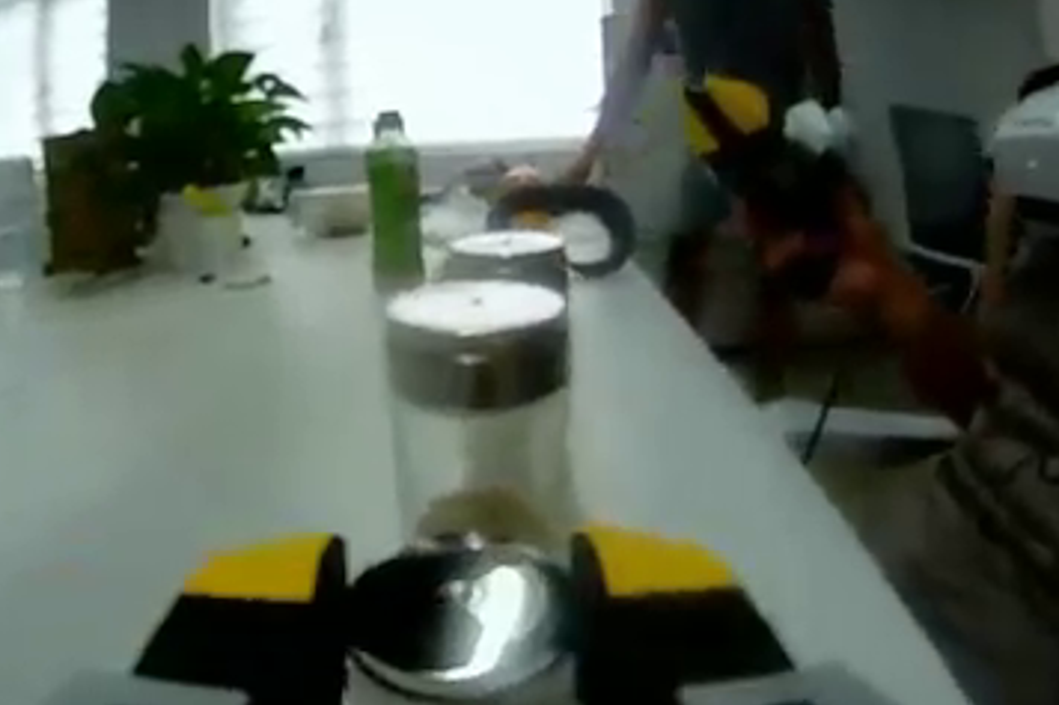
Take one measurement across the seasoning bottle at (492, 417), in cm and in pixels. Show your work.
True span ≈ 5.0 cm
Edges: (395, 422), (567, 414)
Apparent span = √((567 - 395)² + (422 - 414)²) = 172 px
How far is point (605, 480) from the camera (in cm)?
29.7
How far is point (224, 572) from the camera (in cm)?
9.5
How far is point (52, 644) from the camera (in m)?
0.166
